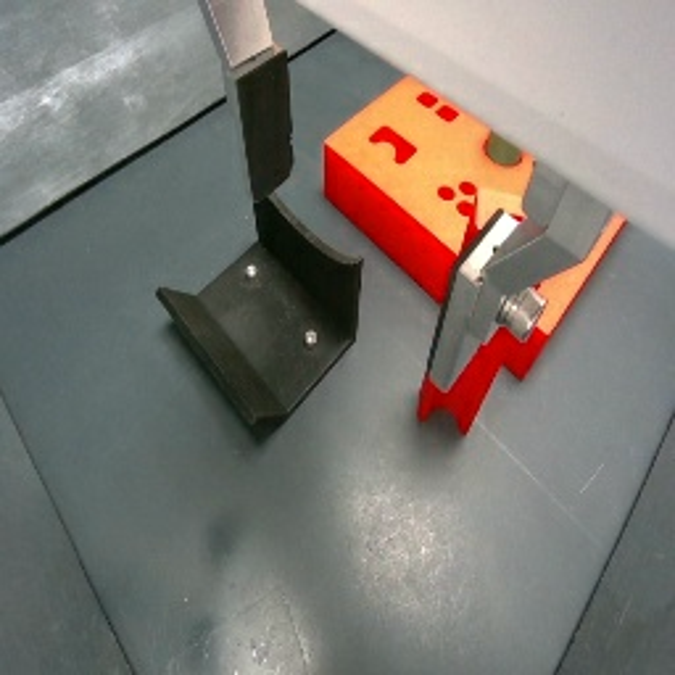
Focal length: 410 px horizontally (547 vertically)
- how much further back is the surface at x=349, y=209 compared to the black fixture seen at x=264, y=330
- 6.0 cm
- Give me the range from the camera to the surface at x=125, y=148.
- 43.2 cm
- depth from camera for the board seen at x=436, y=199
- 34.6 cm
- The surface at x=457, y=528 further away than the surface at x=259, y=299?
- No
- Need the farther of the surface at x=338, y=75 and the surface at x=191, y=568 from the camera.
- The surface at x=338, y=75
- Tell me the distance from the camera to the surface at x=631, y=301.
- 36.5 cm
